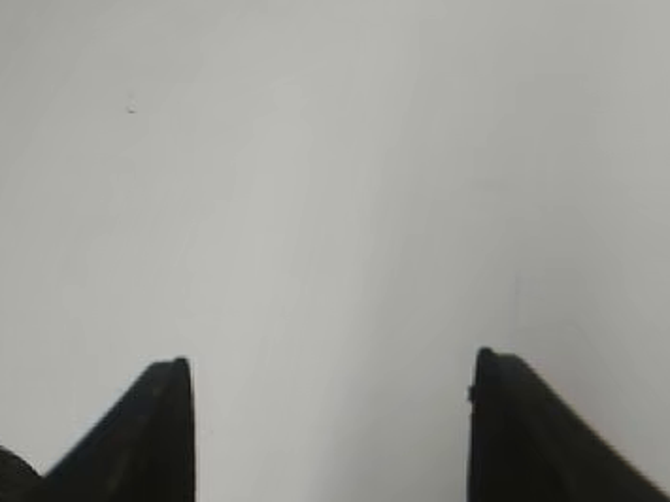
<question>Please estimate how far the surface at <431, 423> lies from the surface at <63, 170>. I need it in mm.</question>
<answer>About 180 millimeters, straight-line.</answer>
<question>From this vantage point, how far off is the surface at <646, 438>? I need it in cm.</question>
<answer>Maybe 33.1 centimeters.</answer>
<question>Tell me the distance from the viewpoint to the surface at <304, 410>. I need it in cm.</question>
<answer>33.7 centimeters.</answer>
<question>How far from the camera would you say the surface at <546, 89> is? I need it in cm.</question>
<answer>38.9 centimeters or so.</answer>
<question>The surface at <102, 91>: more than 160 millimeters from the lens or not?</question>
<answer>Yes.</answer>
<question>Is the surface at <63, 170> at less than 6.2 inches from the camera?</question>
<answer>No.</answer>
